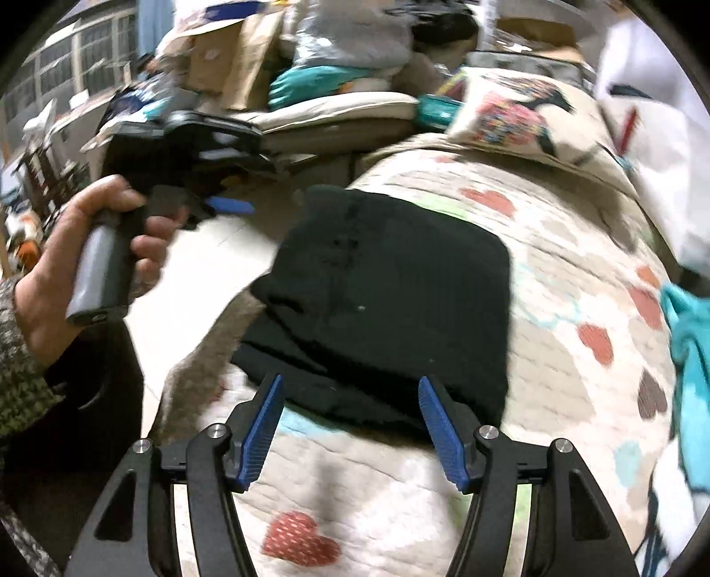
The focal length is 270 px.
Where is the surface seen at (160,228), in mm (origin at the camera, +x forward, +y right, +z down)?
(133, -117, -47)

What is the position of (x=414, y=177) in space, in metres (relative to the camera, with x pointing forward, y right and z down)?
(0.396, 0.101, -0.206)

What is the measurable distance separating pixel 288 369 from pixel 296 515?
99 millimetres

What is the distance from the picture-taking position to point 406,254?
0.197 metres

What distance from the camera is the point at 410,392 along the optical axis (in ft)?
0.493

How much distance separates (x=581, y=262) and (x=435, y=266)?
0.932ft

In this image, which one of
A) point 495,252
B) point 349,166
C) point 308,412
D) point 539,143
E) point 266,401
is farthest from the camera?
point 349,166

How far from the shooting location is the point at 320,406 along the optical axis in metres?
0.162

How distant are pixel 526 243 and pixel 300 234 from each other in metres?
0.291

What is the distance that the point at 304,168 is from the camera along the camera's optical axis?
3.980 ft

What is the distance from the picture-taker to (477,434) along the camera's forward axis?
0.071 meters

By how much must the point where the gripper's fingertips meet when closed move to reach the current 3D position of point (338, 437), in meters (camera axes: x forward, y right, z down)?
(0.035, -0.010, 0.050)

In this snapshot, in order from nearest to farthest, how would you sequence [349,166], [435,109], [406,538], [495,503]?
[495,503] → [406,538] → [435,109] → [349,166]

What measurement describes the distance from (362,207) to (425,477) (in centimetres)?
21.2

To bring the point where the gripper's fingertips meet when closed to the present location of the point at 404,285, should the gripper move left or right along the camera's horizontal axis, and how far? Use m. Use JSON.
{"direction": "right", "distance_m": 0.035}

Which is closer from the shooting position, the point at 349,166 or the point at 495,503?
the point at 495,503

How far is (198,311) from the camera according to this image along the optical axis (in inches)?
26.19

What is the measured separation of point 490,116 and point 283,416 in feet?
1.737

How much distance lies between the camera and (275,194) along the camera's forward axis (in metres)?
1.043

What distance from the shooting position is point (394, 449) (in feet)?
0.524

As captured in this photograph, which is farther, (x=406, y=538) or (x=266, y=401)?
(x=406, y=538)

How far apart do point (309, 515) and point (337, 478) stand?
0.031 meters

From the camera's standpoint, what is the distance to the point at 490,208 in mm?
345

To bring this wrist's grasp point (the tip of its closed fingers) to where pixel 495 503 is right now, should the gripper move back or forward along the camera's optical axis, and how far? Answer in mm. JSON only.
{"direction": "back", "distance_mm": 84}

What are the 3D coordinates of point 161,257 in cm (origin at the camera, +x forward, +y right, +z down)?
(13.4, -11.5, -2.9)

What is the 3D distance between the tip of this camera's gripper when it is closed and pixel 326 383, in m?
0.045

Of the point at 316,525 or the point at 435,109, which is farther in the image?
the point at 435,109
